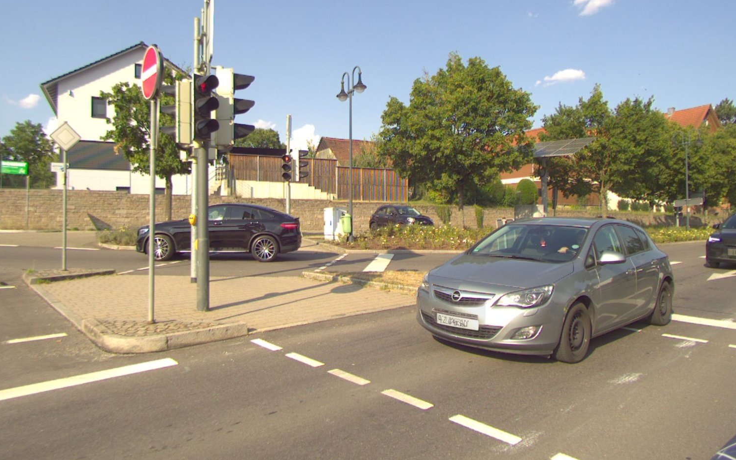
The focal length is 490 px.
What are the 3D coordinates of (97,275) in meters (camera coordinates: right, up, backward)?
(-5.53, -0.90, -9.73)

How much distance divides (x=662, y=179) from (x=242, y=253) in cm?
3178

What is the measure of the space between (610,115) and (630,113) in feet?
3.08

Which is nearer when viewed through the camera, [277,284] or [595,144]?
[277,284]

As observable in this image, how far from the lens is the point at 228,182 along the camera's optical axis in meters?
33.0

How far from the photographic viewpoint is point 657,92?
25567 mm

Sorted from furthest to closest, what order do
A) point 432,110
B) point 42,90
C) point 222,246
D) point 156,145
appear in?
point 42,90 > point 432,110 > point 222,246 > point 156,145

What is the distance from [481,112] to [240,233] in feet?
37.4

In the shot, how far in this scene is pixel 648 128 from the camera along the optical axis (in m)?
25.4

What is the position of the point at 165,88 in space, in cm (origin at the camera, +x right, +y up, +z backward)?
(-295, 198, -691)

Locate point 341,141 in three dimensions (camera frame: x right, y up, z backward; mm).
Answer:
(-3247, 10500, -59971)

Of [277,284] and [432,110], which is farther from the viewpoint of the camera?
[432,110]

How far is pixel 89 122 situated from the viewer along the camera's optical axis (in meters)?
30.9

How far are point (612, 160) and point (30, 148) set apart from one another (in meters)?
79.1

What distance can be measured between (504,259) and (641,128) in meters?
24.3

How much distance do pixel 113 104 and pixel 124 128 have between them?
1546 mm

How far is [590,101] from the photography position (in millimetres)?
26356

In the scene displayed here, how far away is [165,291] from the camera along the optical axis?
27.1ft

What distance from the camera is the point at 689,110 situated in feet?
201

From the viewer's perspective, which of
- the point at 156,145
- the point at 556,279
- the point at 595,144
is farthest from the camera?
the point at 595,144

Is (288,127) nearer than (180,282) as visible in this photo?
No

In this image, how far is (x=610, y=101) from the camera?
26.9m

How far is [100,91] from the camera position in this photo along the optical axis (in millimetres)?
17316
